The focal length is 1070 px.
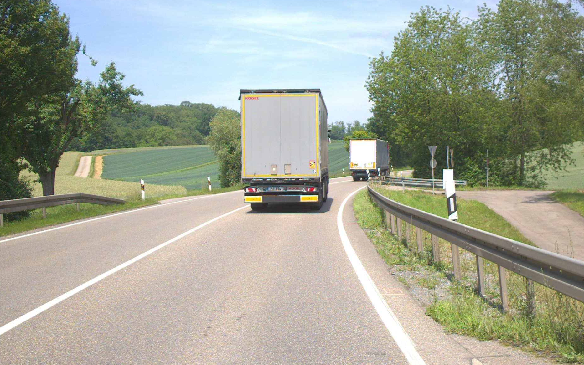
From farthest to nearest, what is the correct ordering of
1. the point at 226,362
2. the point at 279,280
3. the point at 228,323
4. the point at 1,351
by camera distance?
the point at 279,280 → the point at 228,323 → the point at 1,351 → the point at 226,362

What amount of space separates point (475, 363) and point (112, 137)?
55807mm

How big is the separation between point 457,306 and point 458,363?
94.4 inches

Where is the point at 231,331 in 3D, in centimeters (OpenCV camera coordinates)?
(-56, 138, 993)

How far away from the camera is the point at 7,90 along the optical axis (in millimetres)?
35940

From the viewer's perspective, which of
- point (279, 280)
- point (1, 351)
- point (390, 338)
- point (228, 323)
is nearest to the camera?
point (1, 351)

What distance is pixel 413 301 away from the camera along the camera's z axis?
12.2 m

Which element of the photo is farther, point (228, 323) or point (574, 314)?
point (228, 323)

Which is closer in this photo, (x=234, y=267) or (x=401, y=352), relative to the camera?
(x=401, y=352)

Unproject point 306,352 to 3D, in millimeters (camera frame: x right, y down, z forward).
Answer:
(118, 1384, 8820)

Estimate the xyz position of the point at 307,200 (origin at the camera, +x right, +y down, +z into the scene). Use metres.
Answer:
(0.47, 0.56, 33.46)

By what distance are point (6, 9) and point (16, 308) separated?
21.9 metres

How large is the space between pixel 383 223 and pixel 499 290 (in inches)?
527

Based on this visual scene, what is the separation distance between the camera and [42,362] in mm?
8418

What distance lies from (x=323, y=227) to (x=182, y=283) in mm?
12324

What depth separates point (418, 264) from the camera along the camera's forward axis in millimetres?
16627

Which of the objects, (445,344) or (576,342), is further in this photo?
(445,344)

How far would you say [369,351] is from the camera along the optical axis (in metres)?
8.91

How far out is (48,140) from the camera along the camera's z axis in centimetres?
6423

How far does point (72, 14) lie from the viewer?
3541cm

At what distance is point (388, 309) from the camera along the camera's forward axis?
11490mm

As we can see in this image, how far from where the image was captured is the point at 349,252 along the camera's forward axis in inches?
751

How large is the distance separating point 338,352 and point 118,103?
180ft
